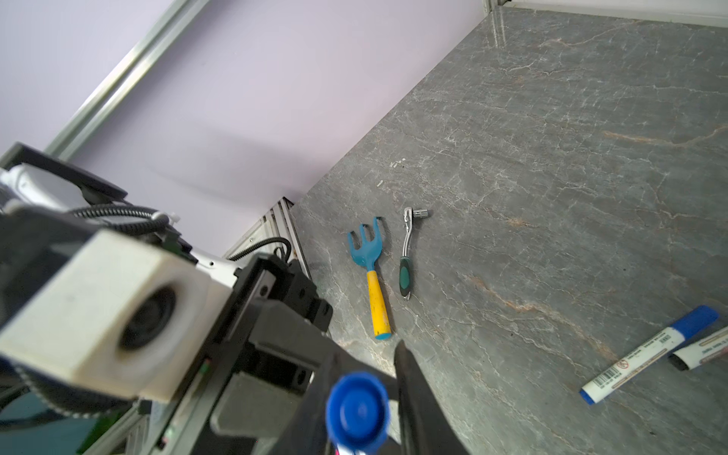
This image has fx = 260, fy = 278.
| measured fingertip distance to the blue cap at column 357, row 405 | 0.032 m |
